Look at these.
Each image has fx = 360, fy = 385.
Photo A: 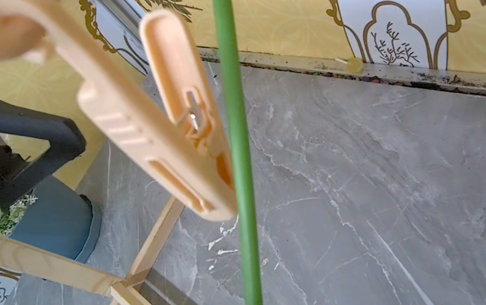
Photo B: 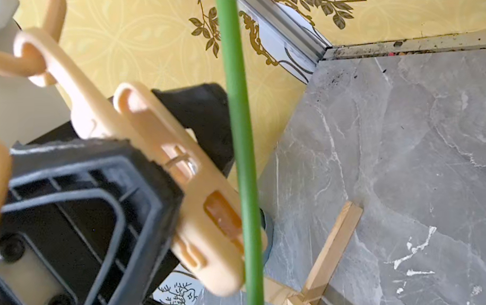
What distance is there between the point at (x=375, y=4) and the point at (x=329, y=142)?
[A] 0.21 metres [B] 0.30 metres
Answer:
A
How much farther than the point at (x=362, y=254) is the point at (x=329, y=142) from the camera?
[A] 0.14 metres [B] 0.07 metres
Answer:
A
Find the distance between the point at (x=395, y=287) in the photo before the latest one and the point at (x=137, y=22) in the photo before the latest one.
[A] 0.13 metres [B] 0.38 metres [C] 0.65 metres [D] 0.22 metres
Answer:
C
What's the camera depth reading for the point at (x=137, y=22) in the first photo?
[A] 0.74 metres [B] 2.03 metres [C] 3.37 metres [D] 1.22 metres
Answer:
A
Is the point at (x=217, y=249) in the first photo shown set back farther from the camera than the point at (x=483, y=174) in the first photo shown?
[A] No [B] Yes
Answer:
B
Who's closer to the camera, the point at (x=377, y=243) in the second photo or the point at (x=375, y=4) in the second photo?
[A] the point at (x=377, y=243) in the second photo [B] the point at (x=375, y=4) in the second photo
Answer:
A
